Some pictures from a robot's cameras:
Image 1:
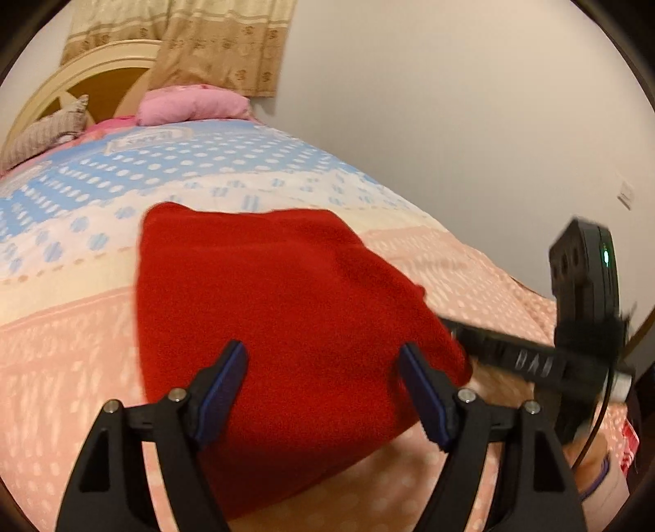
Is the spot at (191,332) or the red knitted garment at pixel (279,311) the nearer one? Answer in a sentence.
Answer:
Of the spot at (191,332) and the red knitted garment at pixel (279,311), the one in front from the camera's view is the spot at (191,332).
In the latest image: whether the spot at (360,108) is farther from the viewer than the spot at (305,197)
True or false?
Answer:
true
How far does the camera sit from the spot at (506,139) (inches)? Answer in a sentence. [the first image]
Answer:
The range from the camera to the spot at (506,139) is 30.9 inches.
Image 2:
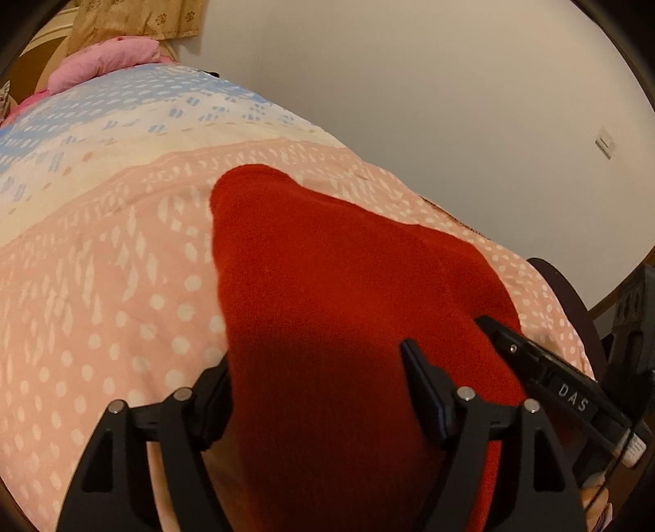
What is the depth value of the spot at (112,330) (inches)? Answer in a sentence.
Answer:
The spot at (112,330) appears at a camera distance of 3.7 inches.
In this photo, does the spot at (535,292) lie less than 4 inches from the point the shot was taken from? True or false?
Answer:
false
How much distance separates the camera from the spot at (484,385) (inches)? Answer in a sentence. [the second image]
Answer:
The camera is separated from the spot at (484,385) by 3.6 inches.
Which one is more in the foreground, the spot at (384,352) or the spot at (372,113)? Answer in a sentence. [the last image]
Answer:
Between the spot at (384,352) and the spot at (372,113), the one that comes first in depth is the spot at (384,352).
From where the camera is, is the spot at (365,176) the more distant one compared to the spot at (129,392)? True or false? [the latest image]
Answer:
true
